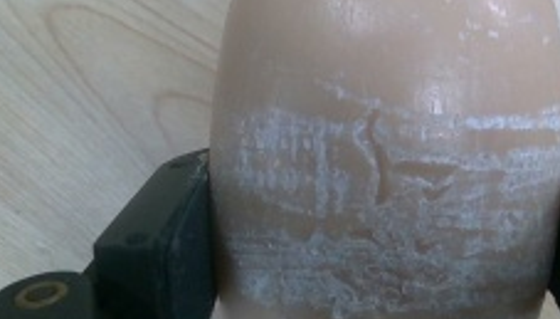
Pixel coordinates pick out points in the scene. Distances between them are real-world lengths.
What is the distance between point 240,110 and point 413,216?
29 millimetres

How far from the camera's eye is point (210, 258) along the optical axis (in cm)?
8.9

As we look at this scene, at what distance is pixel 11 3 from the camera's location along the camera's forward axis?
0.13 metres

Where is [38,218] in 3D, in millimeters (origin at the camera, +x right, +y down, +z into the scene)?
(-60, 15, 142)

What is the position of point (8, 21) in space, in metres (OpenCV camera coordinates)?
(-0.060, -0.031, 0.129)

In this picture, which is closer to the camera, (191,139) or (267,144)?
(267,144)

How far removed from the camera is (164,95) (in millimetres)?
131

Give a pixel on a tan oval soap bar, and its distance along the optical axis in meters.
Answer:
[388, 122], 0.068 meters

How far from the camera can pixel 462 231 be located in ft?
0.23

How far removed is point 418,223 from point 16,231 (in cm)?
11.2

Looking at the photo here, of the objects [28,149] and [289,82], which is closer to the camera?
[289,82]

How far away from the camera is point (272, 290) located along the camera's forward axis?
7.9cm

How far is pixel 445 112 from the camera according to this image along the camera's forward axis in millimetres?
67

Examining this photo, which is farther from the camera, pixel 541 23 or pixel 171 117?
pixel 171 117

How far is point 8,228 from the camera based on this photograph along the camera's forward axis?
0.14 meters

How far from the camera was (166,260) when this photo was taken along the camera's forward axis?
0.07 metres

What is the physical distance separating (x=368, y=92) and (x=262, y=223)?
24 millimetres
